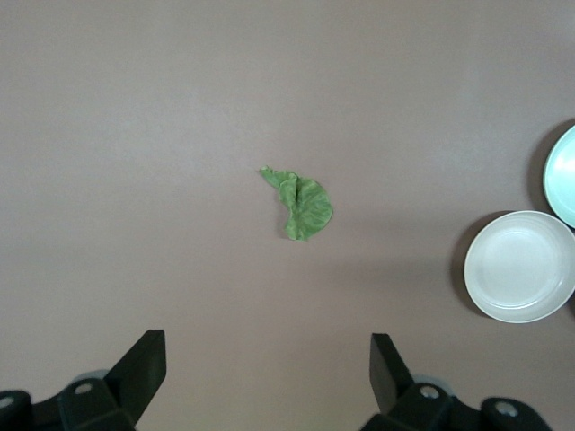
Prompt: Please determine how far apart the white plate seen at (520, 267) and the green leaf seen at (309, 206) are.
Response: Roughly 38.8 centimetres

